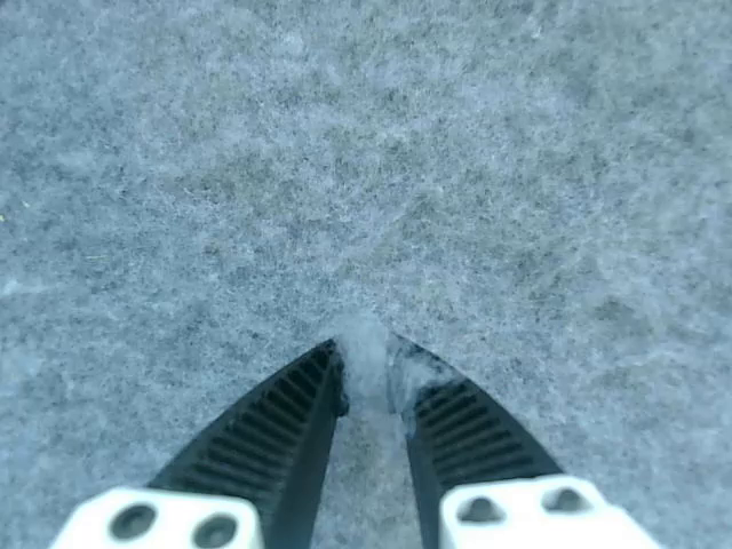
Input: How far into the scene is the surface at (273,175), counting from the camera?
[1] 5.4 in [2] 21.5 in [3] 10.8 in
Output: 1
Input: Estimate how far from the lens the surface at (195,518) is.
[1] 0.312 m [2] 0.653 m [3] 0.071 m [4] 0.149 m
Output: 3
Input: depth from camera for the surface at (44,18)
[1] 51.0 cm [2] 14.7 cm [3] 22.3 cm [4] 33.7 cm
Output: 2
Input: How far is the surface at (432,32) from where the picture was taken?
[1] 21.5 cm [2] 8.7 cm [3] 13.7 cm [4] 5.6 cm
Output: 3
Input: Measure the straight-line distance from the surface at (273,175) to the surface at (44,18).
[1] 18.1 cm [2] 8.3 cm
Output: 2
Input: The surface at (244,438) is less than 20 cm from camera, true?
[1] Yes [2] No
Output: 1
